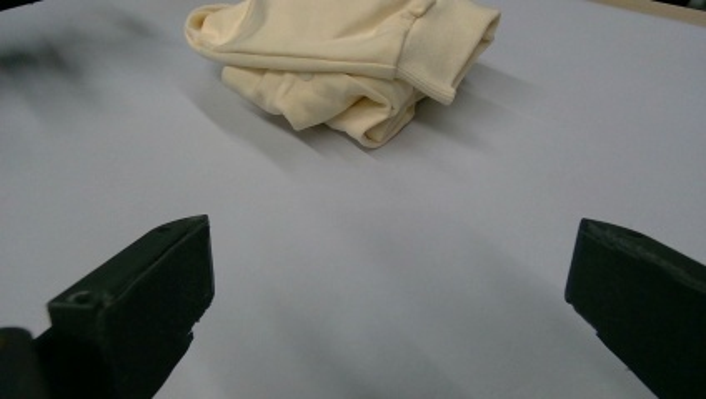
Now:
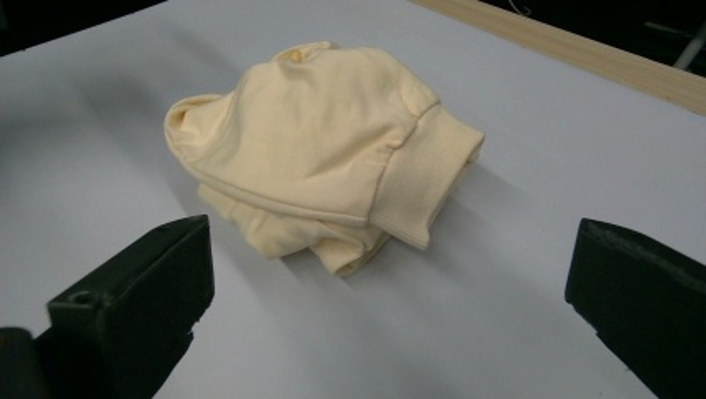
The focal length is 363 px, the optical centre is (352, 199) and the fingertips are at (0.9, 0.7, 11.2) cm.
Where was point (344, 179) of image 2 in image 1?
[371, 37]
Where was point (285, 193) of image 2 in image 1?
[314, 49]
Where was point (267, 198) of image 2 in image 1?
[295, 57]
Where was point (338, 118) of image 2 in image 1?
out of view
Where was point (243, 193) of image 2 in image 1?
[271, 58]
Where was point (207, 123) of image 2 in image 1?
[227, 25]
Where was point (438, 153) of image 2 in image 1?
[457, 26]
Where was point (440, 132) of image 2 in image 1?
[458, 8]
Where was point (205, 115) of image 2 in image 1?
[225, 17]
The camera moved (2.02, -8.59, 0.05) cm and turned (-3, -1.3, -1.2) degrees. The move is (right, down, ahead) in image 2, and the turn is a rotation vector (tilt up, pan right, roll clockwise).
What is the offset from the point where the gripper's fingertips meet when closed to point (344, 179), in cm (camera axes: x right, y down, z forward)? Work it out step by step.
Same point in image 1: (371, 37)
Lens distortion: small
Corrected for the turn = (371, 37) rotated by (3, 1.3, 1.2) degrees = (384, 14)
Parallax in y = 14 − 179 = -165 px
Pixels from centre = 14 − 199 = -185 px
Depth = (focal length × move down − pixels from centre × move ahead) / parallax = (363 × (-8.59) − (-185) × 0.05) / (-165) = (-3118.17 − (-9.25)) / (-165) = -3108.92 / (-165) = 18.8 cm
Right of the camera = (x − centre x) × depth / focal length = (344 − 352) × 18.8 / 363 = -0.4 cm
Down from the camera = (y − centre y) × depth / focal length = (179 − 199) × 18.8 / 363 = -1.0 cm
Offset = (right, down, depth) − fingertips = (-0.4, -1.0, 18.8) − (0.9, 0.7, 11.2) = (-1.3, -1.7, 7.6) cm
Between the fingers? no
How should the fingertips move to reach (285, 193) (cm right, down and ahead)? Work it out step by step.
Same point in image 1: (314, 49)
Lens distortion: small
Corrected for the turn = (314, 49) rotated by (3, 1.3, 1.2) degrees = (325, 26)
Parallax in y = 26 − 193 = -167 px
Pixels from centre = 26 − 199 = -173 px
Depth = (focal length × move down − pixels from centre × move ahead) / parallax = (363 × (-8.59) − (-173) × 0.05) / (-167) = (-3118.17 − (-8.65)) / (-167) = -3109.52 / (-167) = 18.6 cm
Right of the camera = (x − centre x) × depth / focal length = (285 − 352) × 18.6 / 363 = -3.4 cm
Down from the camera = (y − centre y) × depth / focal length = (193 − 199) × 18.6 / 363 = -0.3 cm
Offset = (right, down, depth) − fingertips = (-3.4, -0.3, 18.6) − (0.9, 0.7, 11.2) = (-4.3, -1.0, 7.4) cm
Between the fingers? no
